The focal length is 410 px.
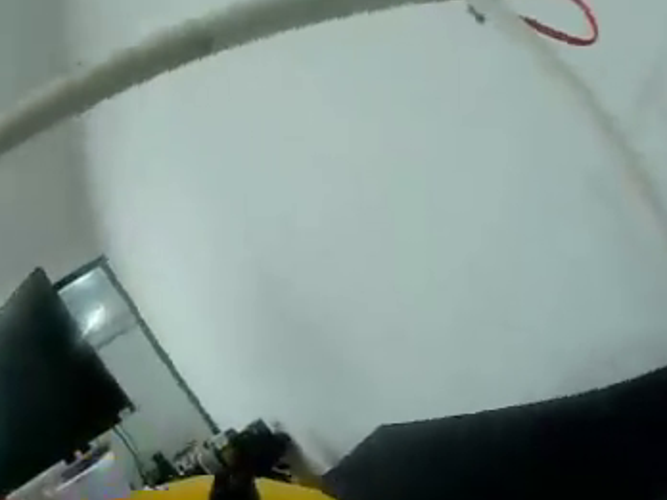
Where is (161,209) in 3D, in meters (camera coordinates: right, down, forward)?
(-0.618, -0.158, 1.383)

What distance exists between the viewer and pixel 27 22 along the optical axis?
3.166 feet

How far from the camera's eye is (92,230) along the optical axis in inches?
84.18

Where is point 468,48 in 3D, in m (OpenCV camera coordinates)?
(0.187, -0.258, 0.460)

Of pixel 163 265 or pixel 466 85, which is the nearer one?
pixel 466 85

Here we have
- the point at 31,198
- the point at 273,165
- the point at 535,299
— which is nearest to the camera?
the point at 535,299

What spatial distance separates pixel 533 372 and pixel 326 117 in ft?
1.827

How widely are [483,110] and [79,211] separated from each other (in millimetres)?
2143

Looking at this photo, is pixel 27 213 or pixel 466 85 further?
pixel 27 213

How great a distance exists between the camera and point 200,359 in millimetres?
1951

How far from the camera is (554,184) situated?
468 millimetres

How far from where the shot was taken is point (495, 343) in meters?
0.649

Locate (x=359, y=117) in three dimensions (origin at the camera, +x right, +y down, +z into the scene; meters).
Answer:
(0.050, -0.216, 0.644)

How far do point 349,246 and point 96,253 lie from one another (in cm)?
217.2

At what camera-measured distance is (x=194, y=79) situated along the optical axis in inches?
34.89

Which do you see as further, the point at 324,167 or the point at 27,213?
the point at 27,213

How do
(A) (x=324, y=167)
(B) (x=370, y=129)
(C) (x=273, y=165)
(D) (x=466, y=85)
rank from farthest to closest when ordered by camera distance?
(C) (x=273, y=165), (A) (x=324, y=167), (B) (x=370, y=129), (D) (x=466, y=85)

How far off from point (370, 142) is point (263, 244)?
48.0 cm

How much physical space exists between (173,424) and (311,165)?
2148 mm

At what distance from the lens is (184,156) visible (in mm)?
1095

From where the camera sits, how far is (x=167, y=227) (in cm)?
142.2

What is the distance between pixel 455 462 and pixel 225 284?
3.045ft

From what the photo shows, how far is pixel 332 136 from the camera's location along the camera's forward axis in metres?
0.705
